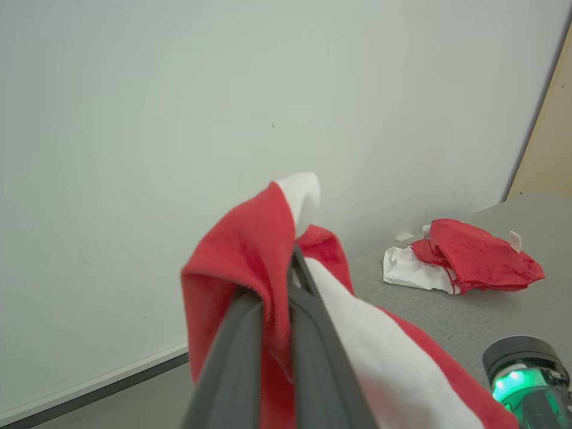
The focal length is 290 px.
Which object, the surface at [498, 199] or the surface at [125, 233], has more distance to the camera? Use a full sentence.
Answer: Out of the surface at [498, 199] and the surface at [125, 233], the one further from the camera is the surface at [498, 199].
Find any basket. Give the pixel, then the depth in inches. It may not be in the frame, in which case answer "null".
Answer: null
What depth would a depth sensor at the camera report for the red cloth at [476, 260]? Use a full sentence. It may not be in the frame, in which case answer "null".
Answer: The red cloth at [476, 260] appears at a camera distance of 20.4 in.
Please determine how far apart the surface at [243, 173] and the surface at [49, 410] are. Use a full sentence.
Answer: A string stretched from the surface at [243, 173] to the surface at [49, 410] would measure 27.5 in.
